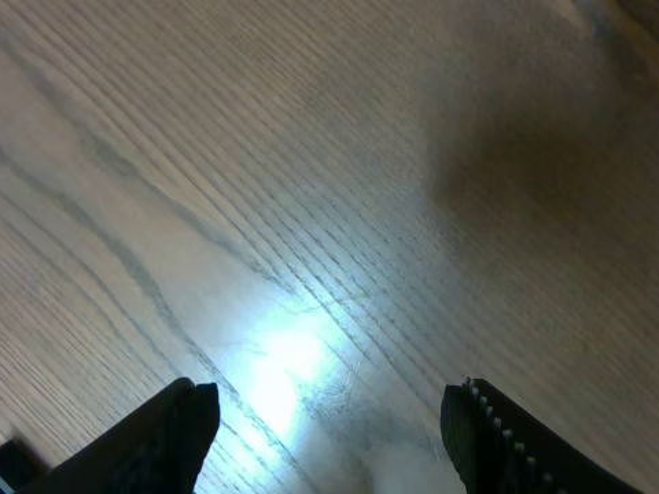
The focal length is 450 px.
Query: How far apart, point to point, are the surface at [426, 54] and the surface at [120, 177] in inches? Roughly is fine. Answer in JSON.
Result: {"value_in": 7}
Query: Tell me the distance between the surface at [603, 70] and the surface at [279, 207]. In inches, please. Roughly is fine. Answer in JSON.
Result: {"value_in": 6}
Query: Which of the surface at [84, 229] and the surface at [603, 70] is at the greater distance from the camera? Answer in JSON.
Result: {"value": "surface at [84, 229]"}
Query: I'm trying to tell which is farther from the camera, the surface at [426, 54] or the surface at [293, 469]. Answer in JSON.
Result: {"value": "surface at [293, 469]"}
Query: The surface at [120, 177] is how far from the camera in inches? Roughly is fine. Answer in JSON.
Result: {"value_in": 10}
